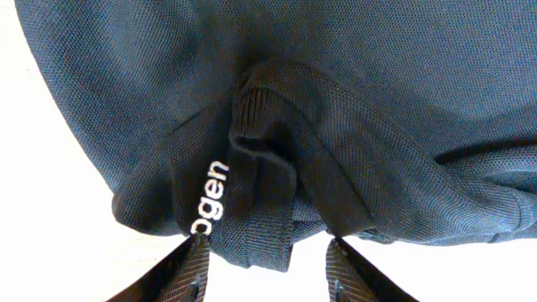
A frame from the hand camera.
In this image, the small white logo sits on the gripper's left.
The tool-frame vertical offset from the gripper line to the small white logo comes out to 0.015 metres up.
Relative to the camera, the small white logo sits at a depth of 0.102 metres.
